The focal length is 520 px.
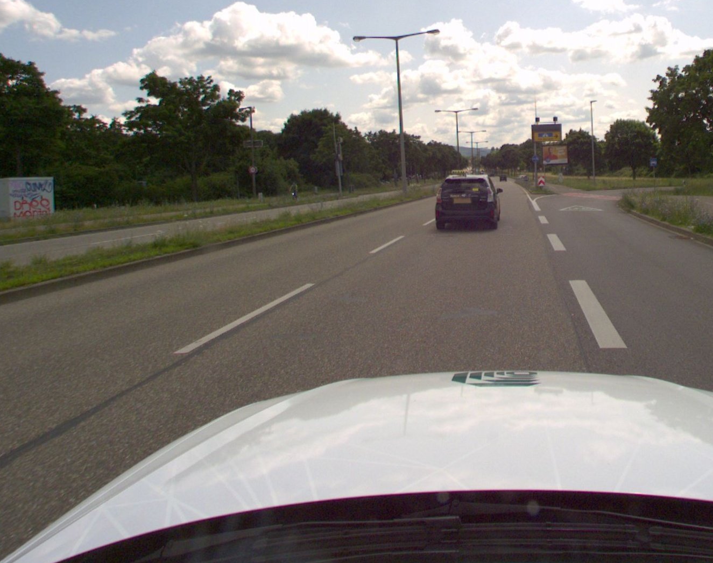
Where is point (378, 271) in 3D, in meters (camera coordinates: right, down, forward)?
(0.38, -0.15, 8.40)

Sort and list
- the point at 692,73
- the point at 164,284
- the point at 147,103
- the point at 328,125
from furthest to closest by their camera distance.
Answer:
the point at 328,125 → the point at 147,103 → the point at 692,73 → the point at 164,284

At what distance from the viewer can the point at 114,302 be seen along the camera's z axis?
24.4 feet

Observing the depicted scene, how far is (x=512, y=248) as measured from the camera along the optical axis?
10.3 meters

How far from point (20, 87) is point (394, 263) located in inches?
1732

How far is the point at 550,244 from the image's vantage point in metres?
10.6

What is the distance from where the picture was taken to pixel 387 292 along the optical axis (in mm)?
6983

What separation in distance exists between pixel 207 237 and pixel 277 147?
70.7 meters

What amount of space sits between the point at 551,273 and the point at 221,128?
151 feet

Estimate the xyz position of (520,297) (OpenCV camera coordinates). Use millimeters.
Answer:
(1984, 222, 6233)

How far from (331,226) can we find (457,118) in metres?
53.0

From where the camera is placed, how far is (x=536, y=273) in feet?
25.2

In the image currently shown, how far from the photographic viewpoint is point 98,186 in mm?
49007

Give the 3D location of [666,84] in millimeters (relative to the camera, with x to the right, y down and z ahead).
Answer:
(26355, -16230, 38270)

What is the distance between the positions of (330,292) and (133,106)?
157 ft

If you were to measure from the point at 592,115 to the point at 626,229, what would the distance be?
39.7 metres

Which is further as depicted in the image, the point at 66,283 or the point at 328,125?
the point at 328,125

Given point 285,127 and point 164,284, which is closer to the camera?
point 164,284

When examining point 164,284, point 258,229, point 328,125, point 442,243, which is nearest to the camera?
point 164,284

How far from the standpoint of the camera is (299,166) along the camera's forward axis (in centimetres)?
7653

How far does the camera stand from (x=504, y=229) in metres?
13.6

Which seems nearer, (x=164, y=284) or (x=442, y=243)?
(x=164, y=284)

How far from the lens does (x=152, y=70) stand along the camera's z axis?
161 ft
